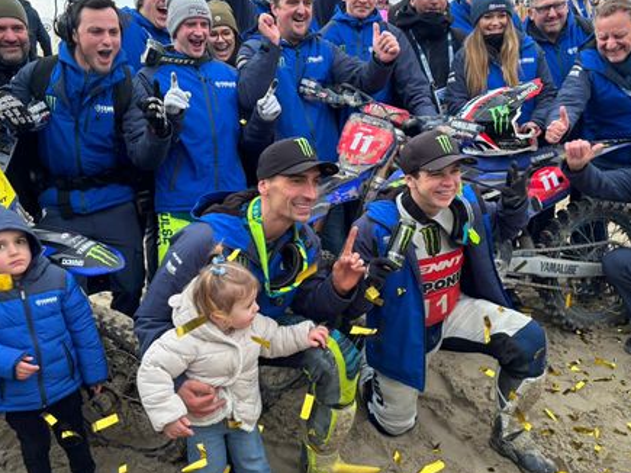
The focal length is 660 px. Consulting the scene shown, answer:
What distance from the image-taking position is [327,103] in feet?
14.4

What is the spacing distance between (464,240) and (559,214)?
1.68 m

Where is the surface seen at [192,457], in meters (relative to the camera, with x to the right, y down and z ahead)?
(-0.53, 0.95, 2.88)

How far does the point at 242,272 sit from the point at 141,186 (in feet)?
5.25

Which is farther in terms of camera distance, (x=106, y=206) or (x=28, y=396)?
(x=106, y=206)

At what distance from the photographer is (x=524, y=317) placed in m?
3.49

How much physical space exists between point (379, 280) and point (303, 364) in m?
0.53

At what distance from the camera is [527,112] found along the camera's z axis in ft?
15.7

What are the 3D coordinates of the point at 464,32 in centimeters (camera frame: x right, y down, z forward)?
(125, -171, 548)

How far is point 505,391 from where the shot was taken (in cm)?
348

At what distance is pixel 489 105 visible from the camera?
4384mm

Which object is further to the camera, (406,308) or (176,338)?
(406,308)

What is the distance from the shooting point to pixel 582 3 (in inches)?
340

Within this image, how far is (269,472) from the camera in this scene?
9.97 feet

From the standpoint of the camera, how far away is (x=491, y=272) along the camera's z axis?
356 centimetres

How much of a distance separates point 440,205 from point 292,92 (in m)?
1.51

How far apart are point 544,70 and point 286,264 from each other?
2877 millimetres

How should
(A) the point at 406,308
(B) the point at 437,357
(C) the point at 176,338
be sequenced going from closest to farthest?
(C) the point at 176,338
(A) the point at 406,308
(B) the point at 437,357

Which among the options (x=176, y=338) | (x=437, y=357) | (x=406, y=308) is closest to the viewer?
(x=176, y=338)

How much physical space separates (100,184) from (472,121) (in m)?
2.36

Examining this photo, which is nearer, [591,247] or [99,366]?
[99,366]

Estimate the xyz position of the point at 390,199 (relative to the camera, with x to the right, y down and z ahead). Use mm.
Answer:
(399, -196, 3483)

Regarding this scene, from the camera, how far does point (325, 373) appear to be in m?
3.05
